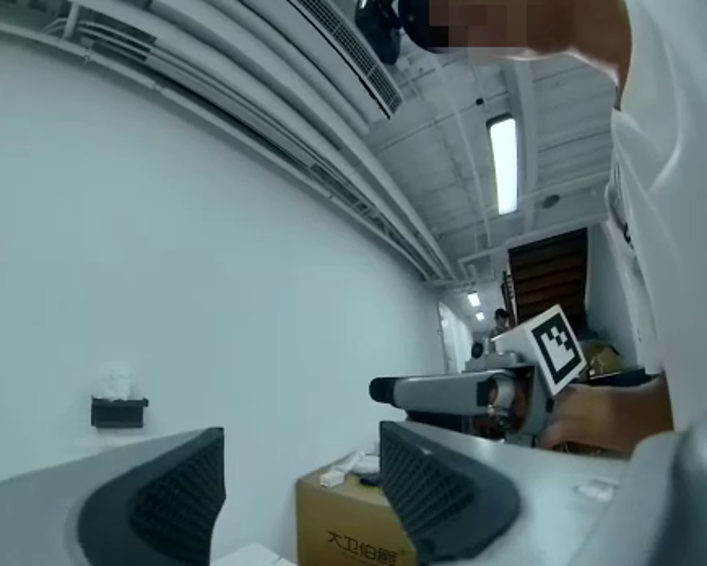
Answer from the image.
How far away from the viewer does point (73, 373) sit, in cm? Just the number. 42
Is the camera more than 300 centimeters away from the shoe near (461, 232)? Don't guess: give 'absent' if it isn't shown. absent
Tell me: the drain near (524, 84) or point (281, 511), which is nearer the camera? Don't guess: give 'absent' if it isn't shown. absent
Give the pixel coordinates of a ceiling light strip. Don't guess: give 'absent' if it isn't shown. (503, 161)
